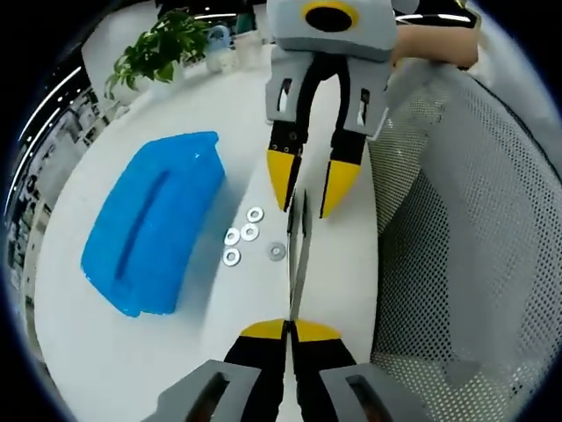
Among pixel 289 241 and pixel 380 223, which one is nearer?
pixel 289 241

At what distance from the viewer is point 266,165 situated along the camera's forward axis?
19.4 cm

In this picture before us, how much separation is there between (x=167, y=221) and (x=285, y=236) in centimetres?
9.5

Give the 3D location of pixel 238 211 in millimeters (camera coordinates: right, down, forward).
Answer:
(-49, -16, 168)

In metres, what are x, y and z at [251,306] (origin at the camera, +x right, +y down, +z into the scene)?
(-0.030, 0.058, 0.129)

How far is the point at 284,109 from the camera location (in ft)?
0.363

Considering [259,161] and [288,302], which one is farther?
[259,161]

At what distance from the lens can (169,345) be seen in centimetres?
11.2

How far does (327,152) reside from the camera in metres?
0.200

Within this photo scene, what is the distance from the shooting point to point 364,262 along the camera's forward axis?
13.9 cm

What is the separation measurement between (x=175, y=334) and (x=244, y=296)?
76mm

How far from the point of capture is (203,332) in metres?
0.119

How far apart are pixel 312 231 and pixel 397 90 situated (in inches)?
9.66

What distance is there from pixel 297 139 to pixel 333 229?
79mm

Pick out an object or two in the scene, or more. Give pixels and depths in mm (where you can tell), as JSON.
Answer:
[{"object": "washers", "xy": [250, 238], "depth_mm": 154}, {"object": "container", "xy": [154, 229]}, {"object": "grey mesh chair", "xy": [457, 221]}]

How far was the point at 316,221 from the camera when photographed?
15.9cm

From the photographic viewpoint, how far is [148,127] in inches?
11.73

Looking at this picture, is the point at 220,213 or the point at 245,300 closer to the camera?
the point at 245,300
